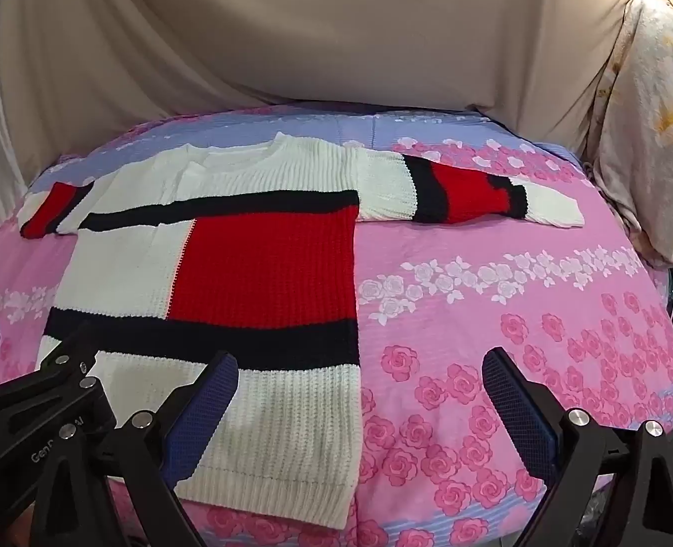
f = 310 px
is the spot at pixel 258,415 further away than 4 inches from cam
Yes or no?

yes

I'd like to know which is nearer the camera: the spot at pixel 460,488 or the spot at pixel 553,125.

the spot at pixel 460,488

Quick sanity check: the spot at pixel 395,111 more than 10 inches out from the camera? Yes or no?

yes

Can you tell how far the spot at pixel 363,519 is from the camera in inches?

approximately 7.3 inches

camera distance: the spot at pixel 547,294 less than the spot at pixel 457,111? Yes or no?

yes

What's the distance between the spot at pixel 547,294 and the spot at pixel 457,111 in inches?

approximately 19.6 inches

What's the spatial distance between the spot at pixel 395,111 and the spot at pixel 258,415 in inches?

approximately 25.5 inches

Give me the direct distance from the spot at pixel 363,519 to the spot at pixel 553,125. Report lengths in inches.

approximately 31.2 inches

